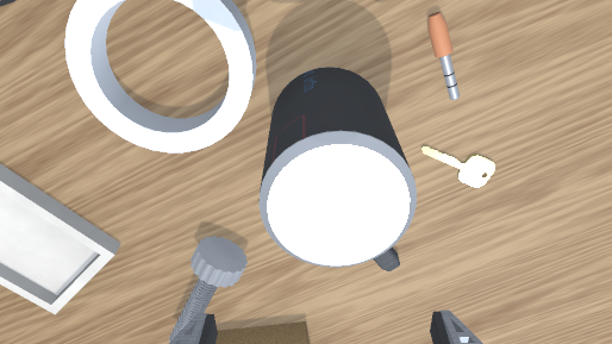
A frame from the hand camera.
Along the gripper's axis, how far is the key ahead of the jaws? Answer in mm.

188 mm

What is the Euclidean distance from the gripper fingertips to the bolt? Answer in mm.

193 mm

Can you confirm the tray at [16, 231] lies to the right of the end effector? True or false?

false

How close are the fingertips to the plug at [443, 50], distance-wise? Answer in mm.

198 mm

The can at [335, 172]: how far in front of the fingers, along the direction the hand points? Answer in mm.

79 mm

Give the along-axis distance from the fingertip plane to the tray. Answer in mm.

179 mm

